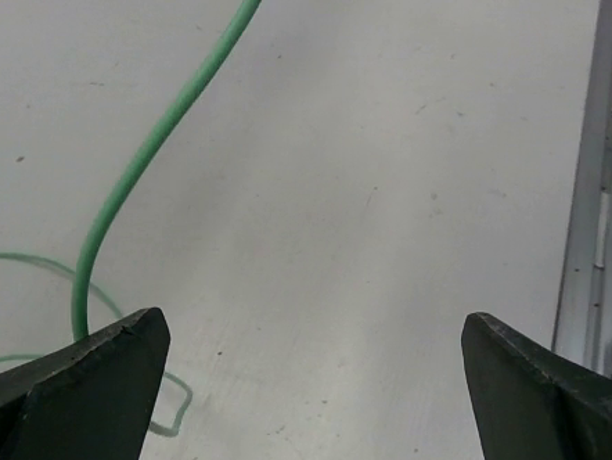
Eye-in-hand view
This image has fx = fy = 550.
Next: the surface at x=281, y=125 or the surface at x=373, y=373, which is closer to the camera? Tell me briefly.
The surface at x=373, y=373, it seems.
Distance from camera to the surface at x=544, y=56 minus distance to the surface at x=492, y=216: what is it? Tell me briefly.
Looks like 107 millimetres.
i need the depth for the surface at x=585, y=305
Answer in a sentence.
Its depth is about 372 millimetres.
